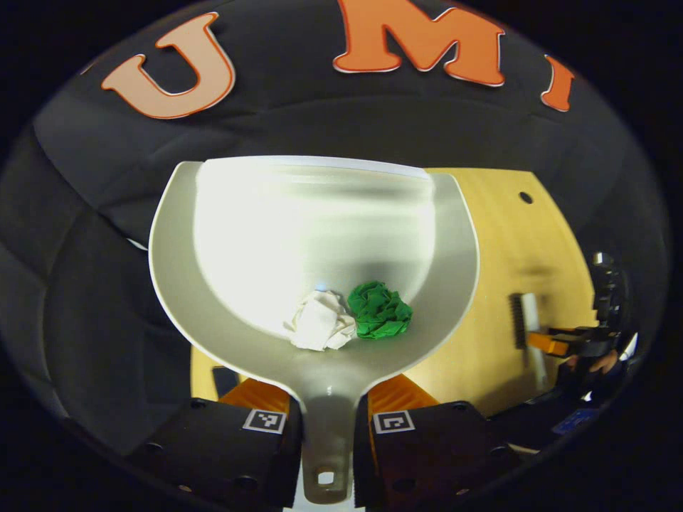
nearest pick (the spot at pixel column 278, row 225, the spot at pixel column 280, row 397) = spot at pixel column 280, row 397
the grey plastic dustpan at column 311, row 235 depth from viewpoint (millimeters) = 146
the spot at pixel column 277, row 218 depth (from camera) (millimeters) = 142
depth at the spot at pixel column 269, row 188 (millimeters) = 139
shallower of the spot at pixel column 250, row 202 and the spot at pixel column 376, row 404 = spot at pixel column 376, row 404
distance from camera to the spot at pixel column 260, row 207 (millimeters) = 140
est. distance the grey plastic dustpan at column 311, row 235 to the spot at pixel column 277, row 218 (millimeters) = 26
